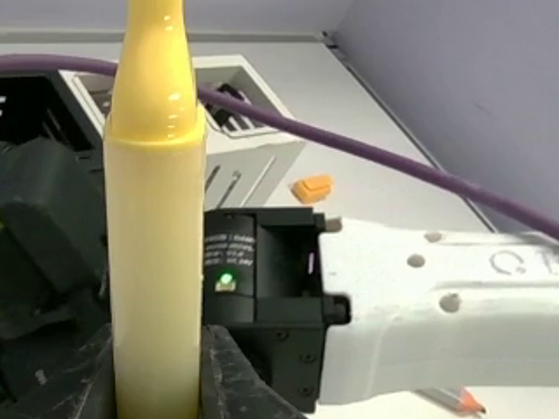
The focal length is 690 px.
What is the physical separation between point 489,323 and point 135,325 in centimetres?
18.9

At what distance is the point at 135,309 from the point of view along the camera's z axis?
10.2 cm

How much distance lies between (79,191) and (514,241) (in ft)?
0.561

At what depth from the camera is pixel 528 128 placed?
888 mm

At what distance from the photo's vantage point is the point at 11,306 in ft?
0.787

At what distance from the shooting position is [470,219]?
866mm

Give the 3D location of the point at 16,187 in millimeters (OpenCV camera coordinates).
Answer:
(-89, -8, 223)

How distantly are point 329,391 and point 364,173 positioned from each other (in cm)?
57.2

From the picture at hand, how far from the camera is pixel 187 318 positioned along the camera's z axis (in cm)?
10.6

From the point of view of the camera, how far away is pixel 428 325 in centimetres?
25.8

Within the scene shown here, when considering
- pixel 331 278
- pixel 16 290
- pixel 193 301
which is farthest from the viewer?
pixel 331 278

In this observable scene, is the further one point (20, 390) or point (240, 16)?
point (240, 16)

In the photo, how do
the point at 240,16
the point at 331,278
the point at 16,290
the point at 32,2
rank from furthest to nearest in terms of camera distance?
the point at 240,16 > the point at 32,2 > the point at 331,278 > the point at 16,290

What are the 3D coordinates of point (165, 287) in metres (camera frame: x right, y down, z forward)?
(-0.017, 0.012, 0.100)

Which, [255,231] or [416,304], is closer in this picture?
[416,304]

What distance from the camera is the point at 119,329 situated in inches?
4.15

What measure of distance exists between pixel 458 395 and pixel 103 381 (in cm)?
56.4

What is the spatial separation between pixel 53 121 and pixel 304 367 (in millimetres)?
303

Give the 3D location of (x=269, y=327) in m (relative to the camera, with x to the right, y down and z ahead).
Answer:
(-0.004, 0.042, 0.242)

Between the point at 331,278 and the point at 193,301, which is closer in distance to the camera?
the point at 193,301

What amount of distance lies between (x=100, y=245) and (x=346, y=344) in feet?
0.327

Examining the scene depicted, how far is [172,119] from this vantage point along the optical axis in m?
0.090

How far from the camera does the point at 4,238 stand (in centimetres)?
22.6
